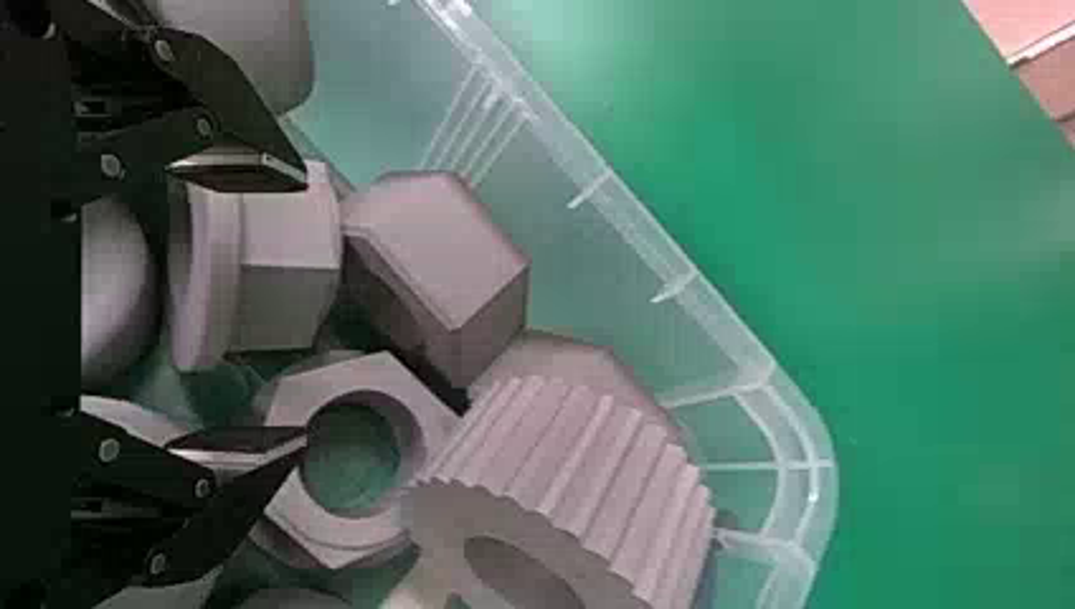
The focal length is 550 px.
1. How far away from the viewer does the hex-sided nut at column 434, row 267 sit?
211 mm
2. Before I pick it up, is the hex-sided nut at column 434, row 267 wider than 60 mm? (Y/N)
Y
